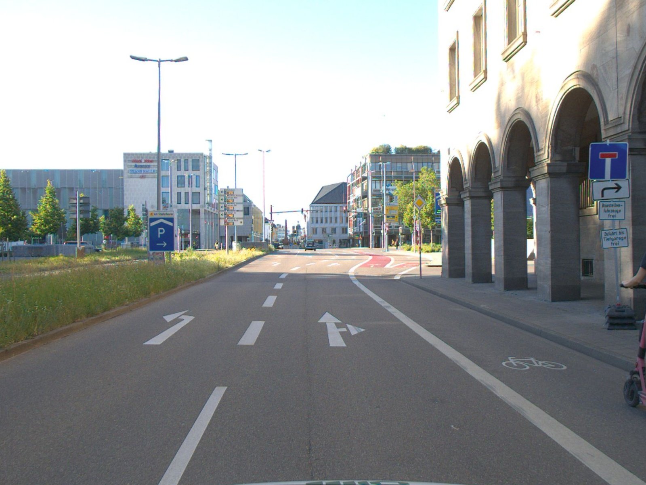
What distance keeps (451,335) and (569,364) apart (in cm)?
287

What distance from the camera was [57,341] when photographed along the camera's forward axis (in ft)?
32.1

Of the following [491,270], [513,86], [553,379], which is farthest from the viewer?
[491,270]

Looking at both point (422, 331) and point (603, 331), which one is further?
point (422, 331)

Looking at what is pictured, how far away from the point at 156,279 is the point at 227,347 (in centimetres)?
912

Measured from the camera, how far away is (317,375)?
768cm

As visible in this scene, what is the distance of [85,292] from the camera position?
13187mm

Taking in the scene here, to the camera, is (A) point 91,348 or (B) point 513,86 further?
(B) point 513,86

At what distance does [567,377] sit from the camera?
25.1ft

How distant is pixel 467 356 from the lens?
9.02 metres

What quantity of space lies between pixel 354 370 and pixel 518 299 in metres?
8.94

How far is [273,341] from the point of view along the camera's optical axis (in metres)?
10.2

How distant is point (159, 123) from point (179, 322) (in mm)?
15779

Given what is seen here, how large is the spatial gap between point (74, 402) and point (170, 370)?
1701mm

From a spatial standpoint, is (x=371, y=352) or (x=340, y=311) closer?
(x=371, y=352)

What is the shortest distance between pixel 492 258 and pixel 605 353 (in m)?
13.8

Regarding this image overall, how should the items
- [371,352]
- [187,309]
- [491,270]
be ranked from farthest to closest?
[491,270] → [187,309] → [371,352]

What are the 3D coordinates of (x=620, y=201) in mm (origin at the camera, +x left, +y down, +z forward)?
(-5014, -667, 10981)

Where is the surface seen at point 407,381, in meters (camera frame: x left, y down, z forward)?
(-0.96, 1.49, 7.36)

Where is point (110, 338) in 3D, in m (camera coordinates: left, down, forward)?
(3.36, 1.45, 10.33)

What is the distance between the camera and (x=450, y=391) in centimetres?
689

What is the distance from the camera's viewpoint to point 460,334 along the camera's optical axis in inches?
439

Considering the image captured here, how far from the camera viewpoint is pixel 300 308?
1530 cm
